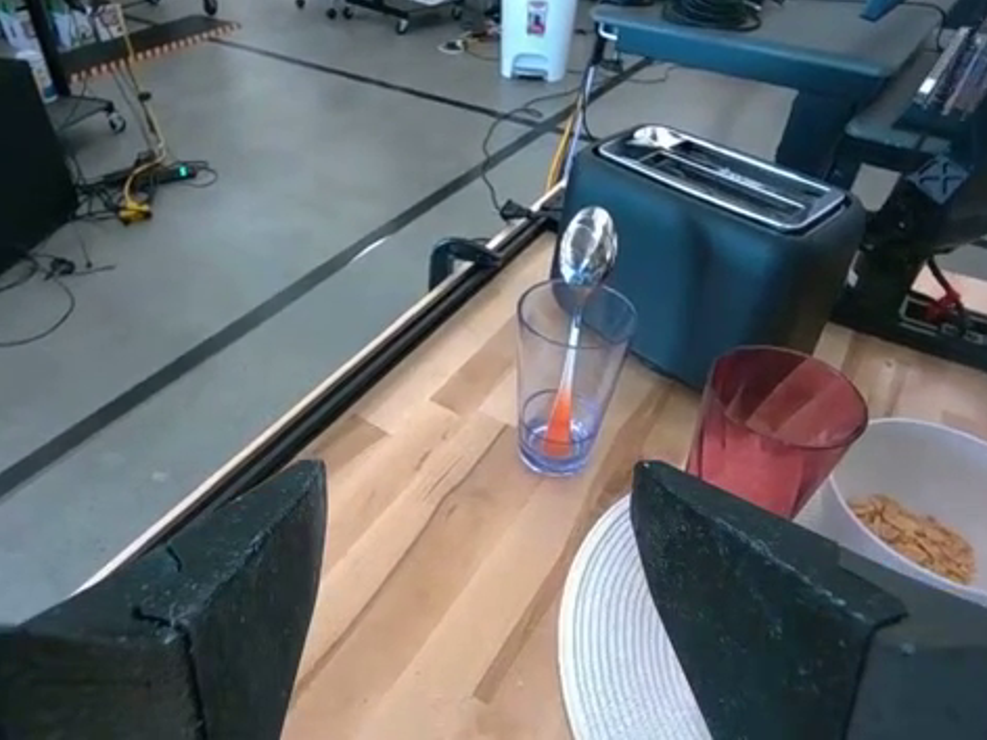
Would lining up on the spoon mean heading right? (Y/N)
Y
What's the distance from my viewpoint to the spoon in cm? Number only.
51.7
